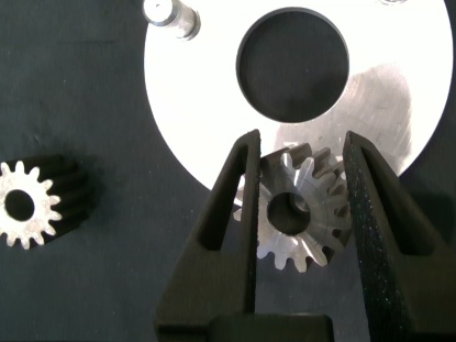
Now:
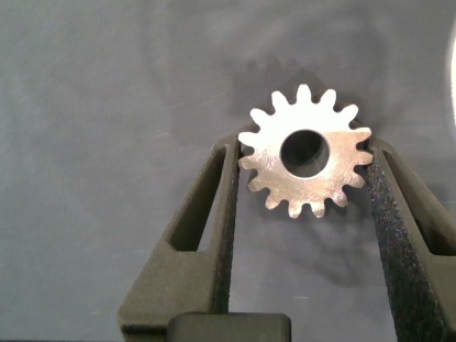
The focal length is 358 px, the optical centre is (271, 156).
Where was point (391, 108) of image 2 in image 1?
[122, 148]
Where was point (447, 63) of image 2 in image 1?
[149, 104]
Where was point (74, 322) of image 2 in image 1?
out of view
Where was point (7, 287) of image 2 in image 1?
out of view
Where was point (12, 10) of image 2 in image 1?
out of view
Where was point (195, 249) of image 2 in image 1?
on the gripper
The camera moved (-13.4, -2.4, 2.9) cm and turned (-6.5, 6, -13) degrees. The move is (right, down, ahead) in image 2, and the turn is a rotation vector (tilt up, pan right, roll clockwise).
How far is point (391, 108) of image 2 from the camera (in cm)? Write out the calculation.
In image 1: (122, 148)
Lens distortion: small
Corrected for the turn = (122, 148) rotated by (6.5, -6, 13) degrees = (84, 66)
Disparity in x = 84 - 391 = -307 px
Pixels from centre = 84 - 271 = -187 px
Depth = (focal length * move right - pixels from centre * move ahead) / disparity = (358 * (-13.4) - (-187) * 2.9) / (-307) = (-4797.2 - (-542.3)) / (-307) = -4254.9 / (-307) = 13.9 cm
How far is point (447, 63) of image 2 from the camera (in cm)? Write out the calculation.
In image 1: (149, 104)
Lens distortion: small
Corrected for the turn = (149, 104) rotated by (6.5, -6, 13) degrees = (123, 26)
Disparity in x = 123 - 447 = -324 px
Pixels from centre = 123 - 271 = -148 px
Depth = (focal length * move right - pixels from centre * move ahead) / disparity = (358 * (-13.4) - (-148) * 2.9) / (-324) = (-4797.2 - (-429.2)) / (-324) = -4368 / (-324) = 13.5 cm
